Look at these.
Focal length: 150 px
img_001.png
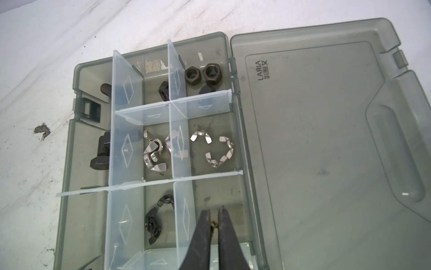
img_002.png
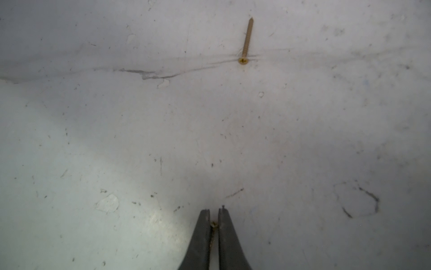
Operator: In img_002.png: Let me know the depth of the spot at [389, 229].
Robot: The depth is 8.6 cm.
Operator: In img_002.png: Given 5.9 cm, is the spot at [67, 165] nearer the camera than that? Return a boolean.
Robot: false
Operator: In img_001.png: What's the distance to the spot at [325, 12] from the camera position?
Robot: I'd say 21.4 cm.
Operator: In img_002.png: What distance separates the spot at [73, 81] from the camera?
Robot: Approximately 13.6 cm.
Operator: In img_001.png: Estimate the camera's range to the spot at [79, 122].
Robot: 18.3 cm from the camera.
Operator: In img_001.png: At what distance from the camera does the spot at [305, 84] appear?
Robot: 19.1 cm, roughly.
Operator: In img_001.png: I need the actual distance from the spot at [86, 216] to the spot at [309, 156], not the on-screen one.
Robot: I'd say 26.9 cm.
